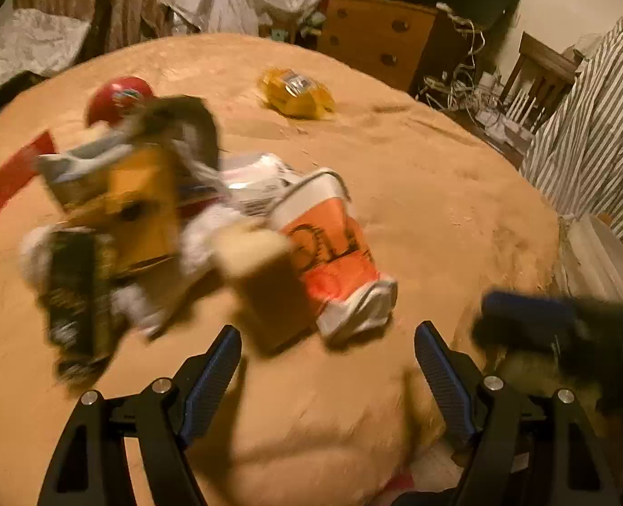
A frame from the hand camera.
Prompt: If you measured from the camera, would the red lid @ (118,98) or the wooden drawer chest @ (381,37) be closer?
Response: Going with the red lid.

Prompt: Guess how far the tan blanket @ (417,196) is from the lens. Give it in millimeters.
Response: Looks like 226 millimeters.

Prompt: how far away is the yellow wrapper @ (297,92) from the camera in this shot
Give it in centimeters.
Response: Around 26.0 centimeters.

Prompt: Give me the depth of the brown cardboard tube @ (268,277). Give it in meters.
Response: Approximately 0.103 meters.

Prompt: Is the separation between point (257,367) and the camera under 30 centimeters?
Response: yes

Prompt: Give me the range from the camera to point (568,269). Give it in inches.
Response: Its depth is about 8.1 inches.

